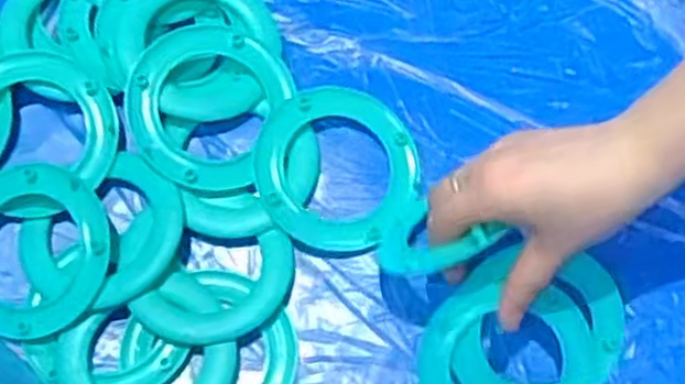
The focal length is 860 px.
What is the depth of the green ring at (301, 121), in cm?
54.6
